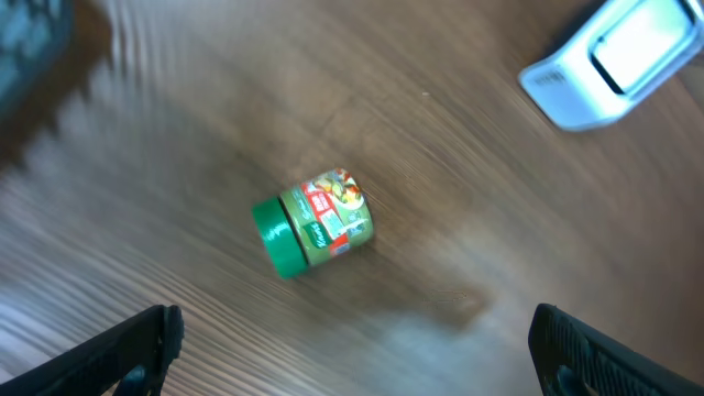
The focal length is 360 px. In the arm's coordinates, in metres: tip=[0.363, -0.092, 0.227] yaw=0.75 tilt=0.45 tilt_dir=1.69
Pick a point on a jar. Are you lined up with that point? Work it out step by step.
Jar: at (314, 221)
Where the gripper would land: (284, 222)
Offset right in the picture ≈ 0.021 m
Offset up in the picture ≈ 0.001 m
Picture right, in the arm's axes = (cos(yaw), sin(yaw)) = (cos(0.75), sin(0.75)) = (0.732, 0.682)
Picture up, in the arm's axes = (-sin(yaw), cos(yaw)) = (-0.682, 0.732)
Move = offset right × picture right + offset up × picture up = 0.021 × (0.732, 0.682) + 0.001 × (-0.682, 0.732) = (0.015, 0.015) m
Target = tip + move = (0.363, -0.092) + (0.015, 0.015) = (0.378, -0.077) m
Distance to move = √(0.015² + 0.015²) = 0.021 m
Lined up (within 0.02 m)? 0.021 ≥ 0.02, so no
